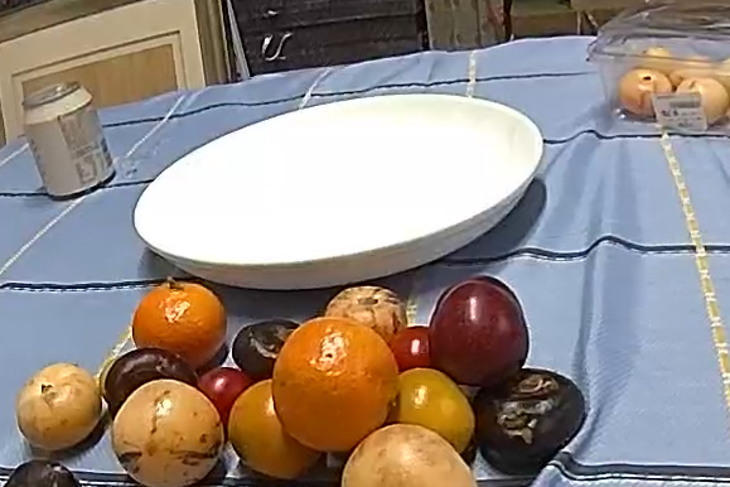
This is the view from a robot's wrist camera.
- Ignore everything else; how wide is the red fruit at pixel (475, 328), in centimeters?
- Approx. 4 centimeters
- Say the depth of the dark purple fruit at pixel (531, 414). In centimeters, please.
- Approx. 28 centimeters
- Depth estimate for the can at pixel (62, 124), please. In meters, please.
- Approx. 0.61 meters
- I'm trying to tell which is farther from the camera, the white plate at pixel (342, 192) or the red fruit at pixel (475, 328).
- The white plate
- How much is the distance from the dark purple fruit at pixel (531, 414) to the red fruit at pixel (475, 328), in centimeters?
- Approx. 4 centimeters
